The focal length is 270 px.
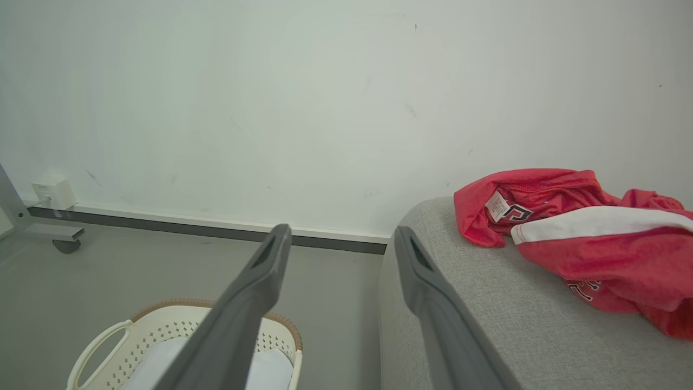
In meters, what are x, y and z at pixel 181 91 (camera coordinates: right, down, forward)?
(-0.392, -0.301, 0.624)

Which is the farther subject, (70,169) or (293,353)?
(70,169)

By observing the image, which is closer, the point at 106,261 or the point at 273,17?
the point at 273,17

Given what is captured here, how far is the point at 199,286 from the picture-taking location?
2.248 ft

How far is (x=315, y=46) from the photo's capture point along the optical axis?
0.554 m

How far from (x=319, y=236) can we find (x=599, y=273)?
66.2cm

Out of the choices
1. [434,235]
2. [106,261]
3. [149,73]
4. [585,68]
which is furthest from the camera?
[106,261]

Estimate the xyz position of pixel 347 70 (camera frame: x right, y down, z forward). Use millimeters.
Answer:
(6, -318, 572)

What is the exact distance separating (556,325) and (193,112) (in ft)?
2.595

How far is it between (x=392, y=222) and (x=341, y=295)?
251mm

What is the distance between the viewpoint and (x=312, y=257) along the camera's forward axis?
2.653 feet

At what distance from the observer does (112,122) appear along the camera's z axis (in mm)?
679

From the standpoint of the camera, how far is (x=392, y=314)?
14.93 inches

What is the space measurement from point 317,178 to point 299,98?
0.666ft

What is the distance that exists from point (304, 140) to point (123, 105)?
18.65 inches

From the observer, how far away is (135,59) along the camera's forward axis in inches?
23.34

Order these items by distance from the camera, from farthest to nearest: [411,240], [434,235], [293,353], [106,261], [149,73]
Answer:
[106,261] > [149,73] > [293,353] > [434,235] > [411,240]

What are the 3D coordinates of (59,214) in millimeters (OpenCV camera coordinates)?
(-953, -7, 837)

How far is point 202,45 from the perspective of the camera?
56.8cm

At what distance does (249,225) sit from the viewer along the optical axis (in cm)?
81.3

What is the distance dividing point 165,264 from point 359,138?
64.4 cm

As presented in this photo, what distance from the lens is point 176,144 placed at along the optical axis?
699mm

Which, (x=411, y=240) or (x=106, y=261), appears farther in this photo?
(x=106, y=261)
